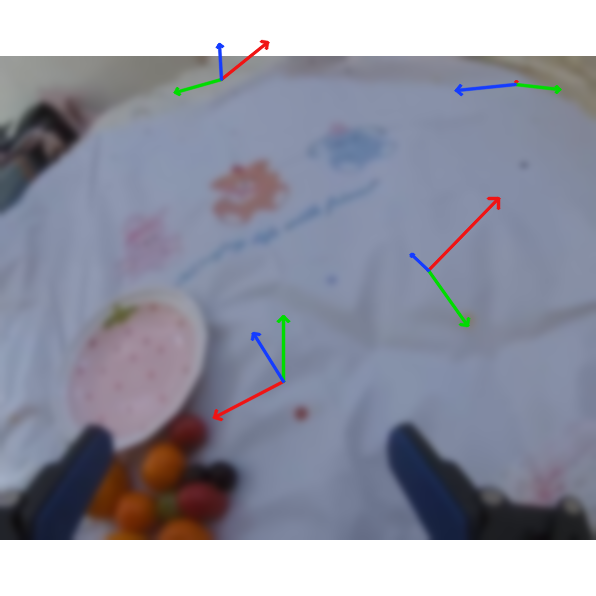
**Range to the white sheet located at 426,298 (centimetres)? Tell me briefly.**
The depth of the white sheet located at 426,298 is 27.6cm.

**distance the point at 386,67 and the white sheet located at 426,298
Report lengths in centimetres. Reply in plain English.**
Straight-line distance, the point at 386,67 to the white sheet located at 426,298: 57.7cm.

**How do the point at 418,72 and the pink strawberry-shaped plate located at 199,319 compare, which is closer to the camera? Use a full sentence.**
In this photo, of the point at 418,72 and the pink strawberry-shaped plate located at 199,319, the one closer to the camera is the pink strawberry-shaped plate located at 199,319.

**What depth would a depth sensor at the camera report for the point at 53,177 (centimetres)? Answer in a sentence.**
The distance from the camera to the point at 53,177 comes out to 64.0cm.

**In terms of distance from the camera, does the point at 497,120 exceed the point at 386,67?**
Nope.

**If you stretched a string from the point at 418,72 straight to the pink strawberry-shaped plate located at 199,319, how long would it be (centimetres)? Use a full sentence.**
The pink strawberry-shaped plate located at 199,319 lies at a distance from the point at 418,72 of about 63.9cm.

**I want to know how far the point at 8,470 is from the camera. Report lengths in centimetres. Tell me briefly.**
The point at 8,470 is at a depth of 24.7cm.

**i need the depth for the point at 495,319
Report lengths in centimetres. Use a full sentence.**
In this image, the depth of the point at 495,319 is roughly 24.5cm.

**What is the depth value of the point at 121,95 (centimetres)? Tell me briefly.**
The camera depth at the point at 121,95 is 119.8cm.

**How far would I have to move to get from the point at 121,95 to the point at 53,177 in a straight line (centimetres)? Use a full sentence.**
The point at 53,177 lies at a distance from the point at 121,95 of about 88.5cm.

